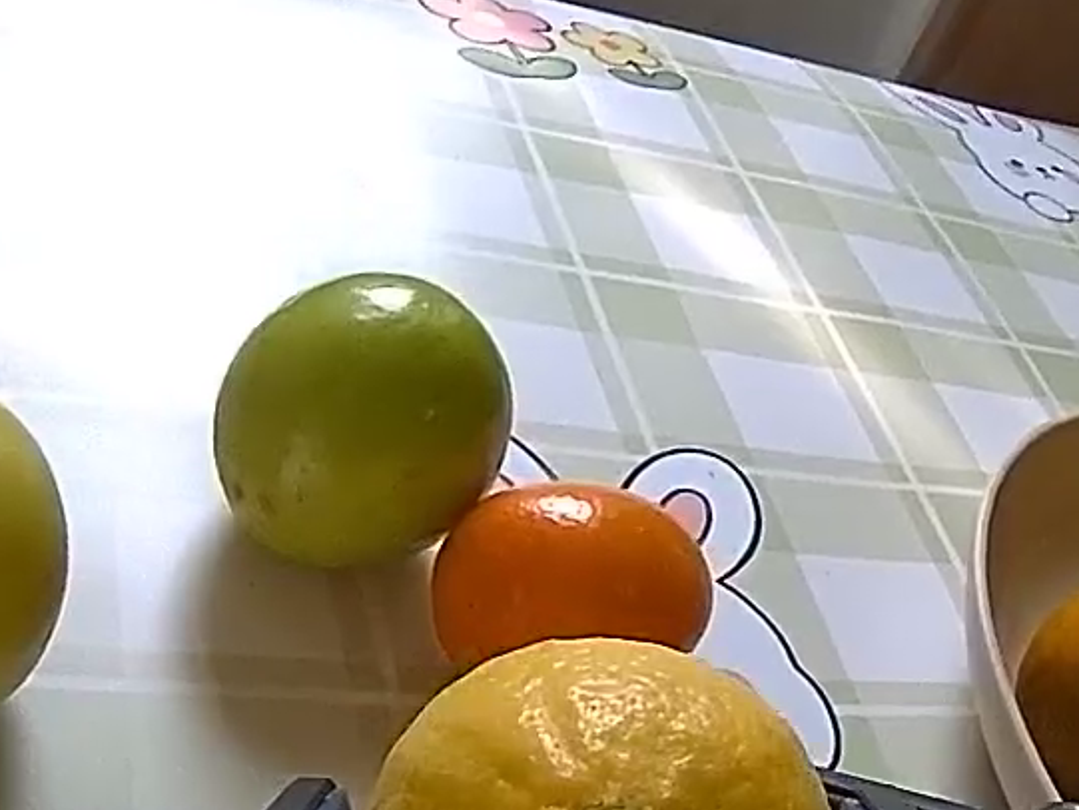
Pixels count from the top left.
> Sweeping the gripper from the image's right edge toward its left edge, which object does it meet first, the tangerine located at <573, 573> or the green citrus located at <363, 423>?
The tangerine.
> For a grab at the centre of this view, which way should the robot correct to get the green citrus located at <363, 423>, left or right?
Left.
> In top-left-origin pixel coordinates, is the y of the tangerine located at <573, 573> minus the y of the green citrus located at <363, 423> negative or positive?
Positive.
